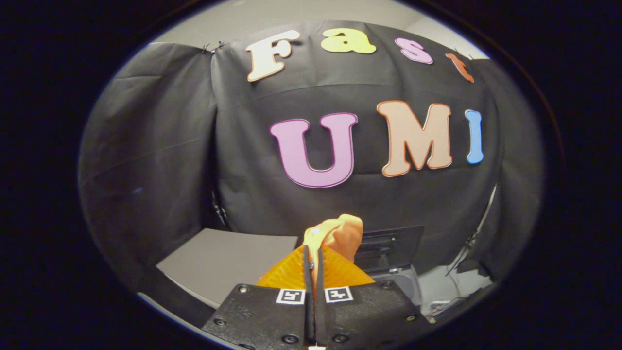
Roughly how far is the point at (302,75) from the point at (393,168) in the actual scene? Roughly is fine. Spell it out.
four hundred seventy-six millimetres
Roughly how far is the point at (364,246) from the point at (345,90) in the actual scene? Roughly is fine. Spell it out.
five hundred forty-five millimetres
Roughly how far is the point at (389,145) from the point at (267,102) in the actual scene? Roughly is fine. Spell it out.
four hundred forty-eight millimetres
